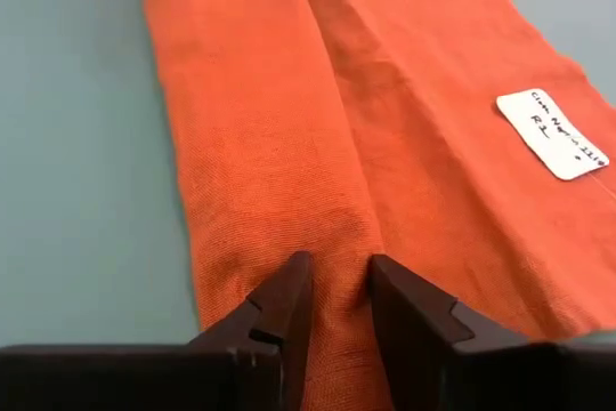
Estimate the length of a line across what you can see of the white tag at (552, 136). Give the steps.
Actual size ≈ 4.6 cm
Opposite edges: (513, 94), (585, 171)
Size in pixels = √((585 − 513)² + (171 − 94)²) = 105 px
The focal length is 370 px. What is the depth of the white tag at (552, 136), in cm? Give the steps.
Distance from the camera = focal length × actual size / size in pixels = 370 × 4.6 / 105 = 16.2 cm
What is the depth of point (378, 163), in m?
0.143
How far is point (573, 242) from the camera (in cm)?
13.8
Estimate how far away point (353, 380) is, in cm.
10.1
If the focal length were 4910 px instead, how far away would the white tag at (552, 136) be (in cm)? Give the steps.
Distance from the camera = focal length × actual size / size in pixels = 4910 × 4.6 / 105 = 215.1 cm
